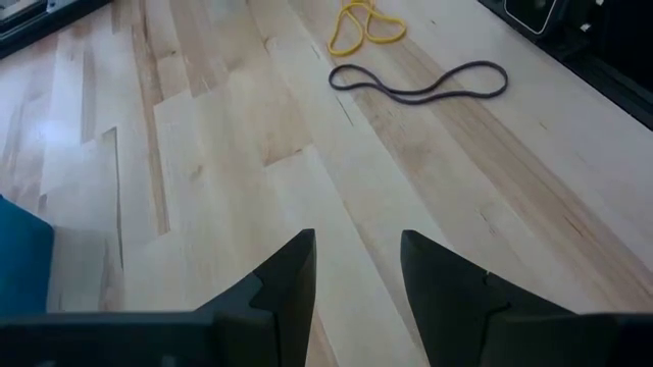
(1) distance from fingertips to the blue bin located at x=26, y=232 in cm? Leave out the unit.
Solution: 30.1
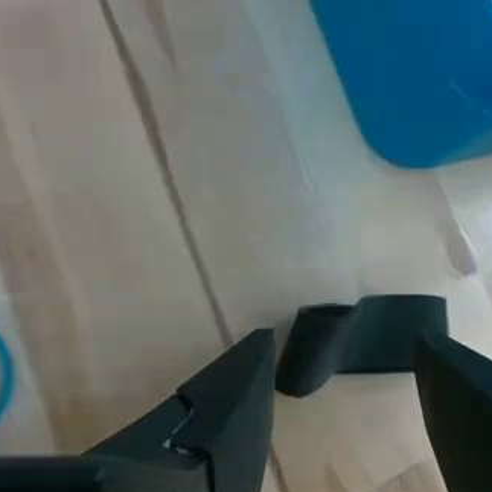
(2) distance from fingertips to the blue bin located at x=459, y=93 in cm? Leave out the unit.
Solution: 6.7
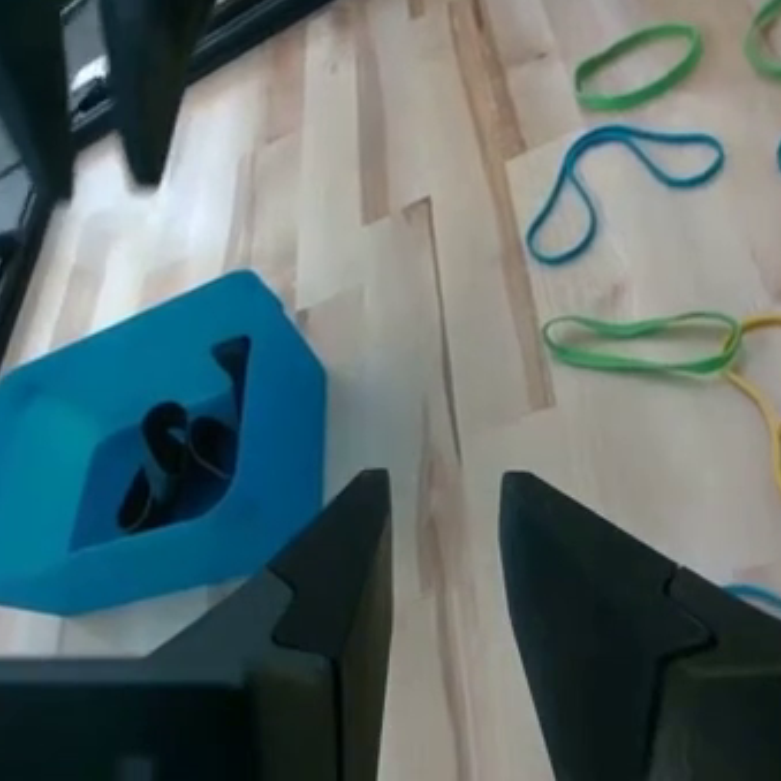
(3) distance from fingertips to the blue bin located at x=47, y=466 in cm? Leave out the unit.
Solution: 36.7
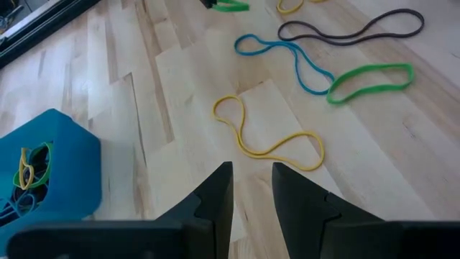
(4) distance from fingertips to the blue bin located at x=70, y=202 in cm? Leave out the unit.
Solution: 22.7
